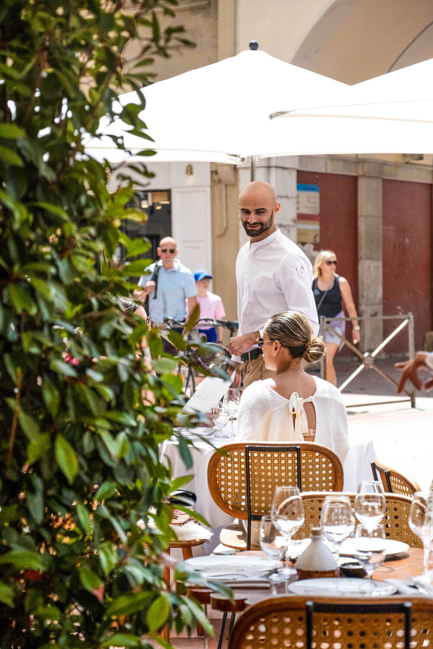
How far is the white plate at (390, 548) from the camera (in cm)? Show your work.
Edges: (339, 547), (409, 547)
Actual span ≈ 20.5 cm
Apparent span = 409 - 339 = 70 px
Focal length ≈ 1570 px
Distance from the camera = focal length × actual span / apparent span = 1570 × 20.5 / 70 = 459.8 cm
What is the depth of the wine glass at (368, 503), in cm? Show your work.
Edges: (370, 481), (370, 533)
Actual span ≈ 14.6 cm
Apparent span = 533 - 481 = 52 px
Distance from the camera = focal length × actual span / apparent span = 1570 × 14.6 / 52 = 440.8 cm
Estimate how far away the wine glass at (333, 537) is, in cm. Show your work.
Edges: (345, 495), (336, 576)
Actual span ≈ 22.5 cm
Apparent span = √((345 - 336)² + (576 - 495)²) = 81 px
Distance from the camera = focal length × actual span / apparent span = 1570 × 22.5 / 81 = 436.1 cm
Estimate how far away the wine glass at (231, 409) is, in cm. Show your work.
Edges: (239, 389), (231, 435)
Actual span ≈ 23.9 cm
Apparent span = √((239 - 231)² + (435 - 389)²) = 47 px
Distance from the camera = focal length × actual span / apparent span = 1570 × 23.9 / 47 = 798.4 cm
